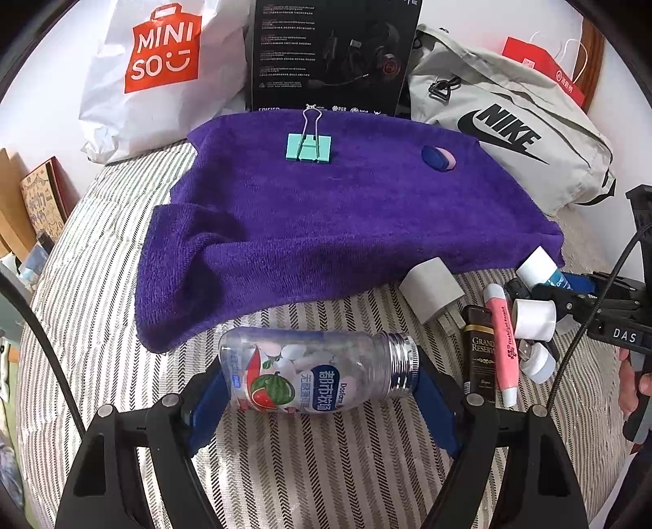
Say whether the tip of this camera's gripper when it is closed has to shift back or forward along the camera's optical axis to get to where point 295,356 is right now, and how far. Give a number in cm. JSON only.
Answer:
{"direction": "back", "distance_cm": 4.0}

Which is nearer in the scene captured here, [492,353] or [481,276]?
[492,353]

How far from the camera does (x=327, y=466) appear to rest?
0.094 meters

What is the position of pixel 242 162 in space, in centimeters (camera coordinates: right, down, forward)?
(-7.4, -11.1, 20.4)

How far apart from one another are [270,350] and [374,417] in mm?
65

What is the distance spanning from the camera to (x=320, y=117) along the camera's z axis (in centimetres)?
23.6

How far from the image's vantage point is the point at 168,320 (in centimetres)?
9.9

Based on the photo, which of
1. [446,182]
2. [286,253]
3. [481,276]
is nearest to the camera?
[286,253]

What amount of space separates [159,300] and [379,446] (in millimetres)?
124

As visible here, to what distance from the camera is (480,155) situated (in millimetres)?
252

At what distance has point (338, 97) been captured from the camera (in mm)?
276

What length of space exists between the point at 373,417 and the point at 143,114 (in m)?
0.348

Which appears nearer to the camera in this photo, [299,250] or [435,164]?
[299,250]

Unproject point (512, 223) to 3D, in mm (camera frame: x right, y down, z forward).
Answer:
(211, -65, 213)

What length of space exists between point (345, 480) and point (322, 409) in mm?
43

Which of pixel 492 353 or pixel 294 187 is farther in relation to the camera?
pixel 294 187

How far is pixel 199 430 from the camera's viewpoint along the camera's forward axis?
0.211ft

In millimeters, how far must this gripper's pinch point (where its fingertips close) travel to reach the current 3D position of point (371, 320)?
32

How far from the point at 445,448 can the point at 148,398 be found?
0.140 meters

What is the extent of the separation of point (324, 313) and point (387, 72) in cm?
33.6

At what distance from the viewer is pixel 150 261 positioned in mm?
94

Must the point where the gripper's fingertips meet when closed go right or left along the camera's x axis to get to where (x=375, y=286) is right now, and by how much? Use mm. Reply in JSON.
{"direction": "right", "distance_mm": 32}

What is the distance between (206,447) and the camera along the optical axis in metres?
0.093

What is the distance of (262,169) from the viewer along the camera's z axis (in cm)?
20.5

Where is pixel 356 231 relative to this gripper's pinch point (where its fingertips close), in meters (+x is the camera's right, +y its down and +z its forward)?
(0.024, -0.070, 0.043)

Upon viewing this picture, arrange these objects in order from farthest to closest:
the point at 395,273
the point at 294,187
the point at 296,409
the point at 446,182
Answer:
the point at 446,182 > the point at 294,187 > the point at 395,273 > the point at 296,409

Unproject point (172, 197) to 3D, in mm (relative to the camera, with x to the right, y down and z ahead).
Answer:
(-96, -55, 134)
